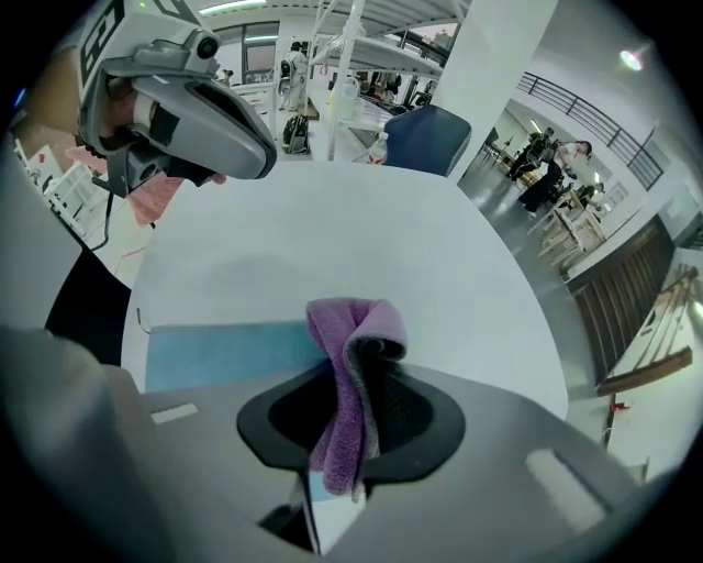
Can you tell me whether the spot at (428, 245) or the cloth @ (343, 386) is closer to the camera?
Going with the cloth @ (343, 386).
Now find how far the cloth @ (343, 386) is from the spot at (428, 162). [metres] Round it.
approx 0.74 metres
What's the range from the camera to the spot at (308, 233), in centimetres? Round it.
Somewhere near 19 centimetres.
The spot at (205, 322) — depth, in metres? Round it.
That's 0.12 metres.
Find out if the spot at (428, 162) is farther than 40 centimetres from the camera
Yes
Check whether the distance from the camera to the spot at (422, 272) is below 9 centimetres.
No
